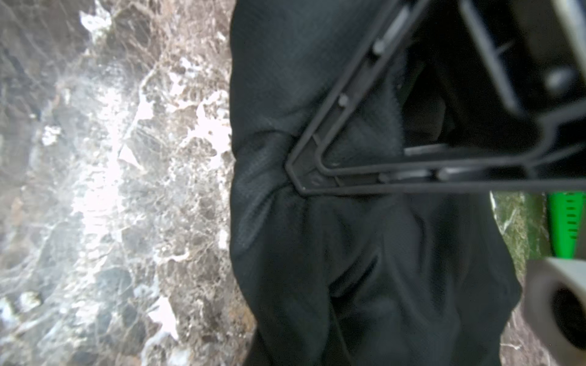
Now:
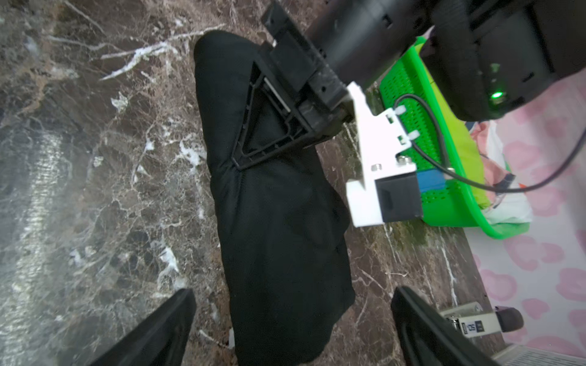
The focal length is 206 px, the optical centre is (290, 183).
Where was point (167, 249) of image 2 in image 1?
[161, 300]
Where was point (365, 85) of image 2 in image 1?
moved
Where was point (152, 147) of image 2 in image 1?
[149, 114]
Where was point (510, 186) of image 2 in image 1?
out of view
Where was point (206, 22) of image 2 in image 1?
out of view
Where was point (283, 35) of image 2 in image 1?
moved
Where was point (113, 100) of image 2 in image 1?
[83, 15]
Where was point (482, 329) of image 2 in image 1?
out of view
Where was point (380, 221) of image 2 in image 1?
moved
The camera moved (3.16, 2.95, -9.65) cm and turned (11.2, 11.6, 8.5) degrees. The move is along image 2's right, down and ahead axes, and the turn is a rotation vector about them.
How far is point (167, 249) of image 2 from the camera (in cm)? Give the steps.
In image 1: (161, 300)
Lens distortion: small, but non-square pixels can throw off triangulation
Estimated depth ≈ 17.0 cm
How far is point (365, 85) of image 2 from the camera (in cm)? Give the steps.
In image 1: it moved, so can't triangulate
Estimated depth ≈ 14.6 cm
